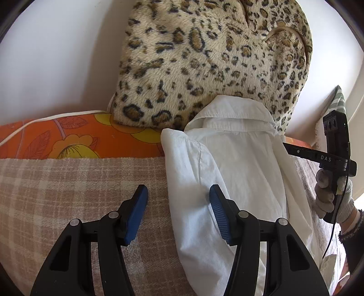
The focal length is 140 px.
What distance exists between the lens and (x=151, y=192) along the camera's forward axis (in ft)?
0.403

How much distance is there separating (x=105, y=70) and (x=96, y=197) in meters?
0.201

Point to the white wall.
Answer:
(57, 57)

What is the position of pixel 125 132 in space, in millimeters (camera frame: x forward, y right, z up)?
(164, -67, 24)

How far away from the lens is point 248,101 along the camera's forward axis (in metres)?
0.177

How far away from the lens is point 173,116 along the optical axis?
0.172 meters

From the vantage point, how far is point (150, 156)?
151mm

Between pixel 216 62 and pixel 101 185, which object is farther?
pixel 216 62

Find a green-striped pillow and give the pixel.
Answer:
(339,102)

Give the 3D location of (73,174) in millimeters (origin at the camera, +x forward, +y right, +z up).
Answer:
(107, -103, -23)

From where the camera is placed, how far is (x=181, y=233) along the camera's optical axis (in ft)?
0.310

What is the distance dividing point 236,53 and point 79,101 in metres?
0.277

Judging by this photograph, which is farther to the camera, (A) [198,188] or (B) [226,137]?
(B) [226,137]

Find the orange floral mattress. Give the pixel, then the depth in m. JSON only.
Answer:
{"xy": [75, 139], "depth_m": 0.135}

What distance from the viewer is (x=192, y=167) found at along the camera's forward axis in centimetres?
12.7

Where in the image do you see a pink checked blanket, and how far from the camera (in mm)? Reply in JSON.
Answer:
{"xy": [68, 182], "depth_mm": 101}

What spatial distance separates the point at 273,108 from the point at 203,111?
6.06 inches

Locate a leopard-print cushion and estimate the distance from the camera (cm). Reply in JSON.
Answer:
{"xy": [205, 61], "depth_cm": 14.6}

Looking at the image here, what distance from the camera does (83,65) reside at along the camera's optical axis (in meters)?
0.162

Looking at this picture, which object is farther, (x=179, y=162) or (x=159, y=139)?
(x=159, y=139)

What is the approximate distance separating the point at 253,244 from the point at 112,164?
0.439 feet

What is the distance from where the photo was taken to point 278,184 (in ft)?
0.493
